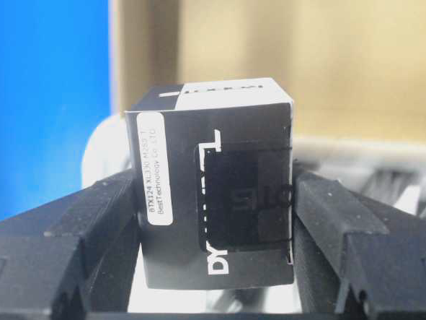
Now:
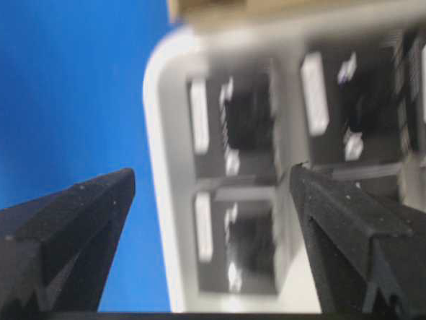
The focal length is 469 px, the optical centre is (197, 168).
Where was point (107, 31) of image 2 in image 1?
[72, 70]
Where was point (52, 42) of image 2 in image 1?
[19, 67]
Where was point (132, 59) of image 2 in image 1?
[92, 99]
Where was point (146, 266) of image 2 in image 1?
hidden
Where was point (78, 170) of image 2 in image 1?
[31, 179]
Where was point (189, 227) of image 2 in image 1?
hidden
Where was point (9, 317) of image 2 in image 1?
on the gripper
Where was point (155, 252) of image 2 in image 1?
hidden
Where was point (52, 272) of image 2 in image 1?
on the gripper
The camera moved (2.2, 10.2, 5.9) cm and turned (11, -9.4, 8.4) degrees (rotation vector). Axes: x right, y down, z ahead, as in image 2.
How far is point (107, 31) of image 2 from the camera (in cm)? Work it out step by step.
In image 1: (72, 70)
Lens distortion: small
Without the rotation = (72, 70) rotated by (-11, 9.4, -8.4) degrees = (147, 176)
Disparity in y = 176 - 31 = 145 px
Pixels from centre = 176 - 168 = 8 px
Depth = (focal length * move down - pixels from centre * move ahead) / disparity = (469 * 10.2 - 8 * 5.9) / 145 = (4783.8 - 47.2) / 145 = 4736.6 / 145 = 32.7 cm
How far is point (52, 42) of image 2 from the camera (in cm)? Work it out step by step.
In image 1: (19, 67)
Lens distortion: small
Without the rotation = (19, 67) rotated by (-11, 9.4, -8.4) degrees = (99, 181)
Disparity in y = 181 - 42 = 139 px
Pixels from centre = 181 - 168 = 13 px
Depth = (focal length * move down - pixels from centre * move ahead) / disparity = (469 * 10.2 - 13 * 5.9) / 139 = (4783.8 - 76.7) / 139 = 4707.1 / 139 = 33.9 cm
